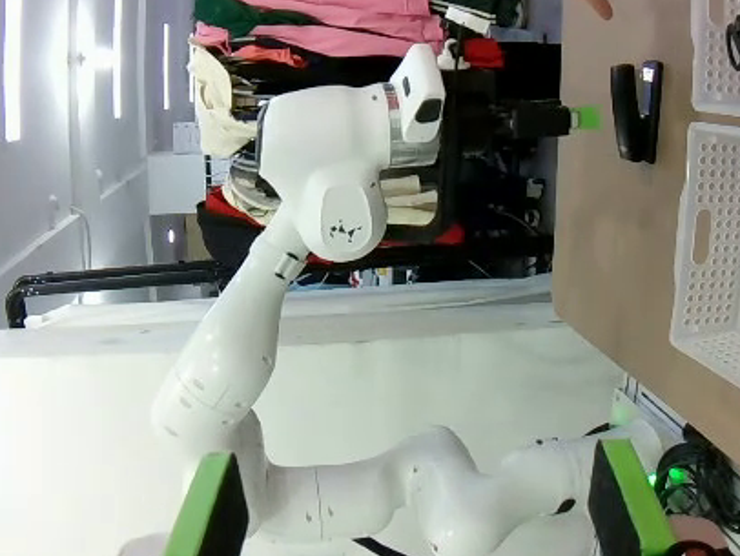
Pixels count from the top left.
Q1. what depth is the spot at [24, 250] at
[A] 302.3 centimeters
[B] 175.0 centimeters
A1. [A]

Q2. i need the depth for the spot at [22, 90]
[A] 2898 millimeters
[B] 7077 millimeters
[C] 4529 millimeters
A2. [A]

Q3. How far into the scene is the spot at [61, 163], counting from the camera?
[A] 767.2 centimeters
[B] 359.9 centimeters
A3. [B]

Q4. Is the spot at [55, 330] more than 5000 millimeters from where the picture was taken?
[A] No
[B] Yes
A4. [A]

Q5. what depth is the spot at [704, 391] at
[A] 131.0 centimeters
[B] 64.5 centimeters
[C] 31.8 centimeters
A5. [B]

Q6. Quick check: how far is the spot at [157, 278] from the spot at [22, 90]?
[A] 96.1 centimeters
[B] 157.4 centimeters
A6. [B]

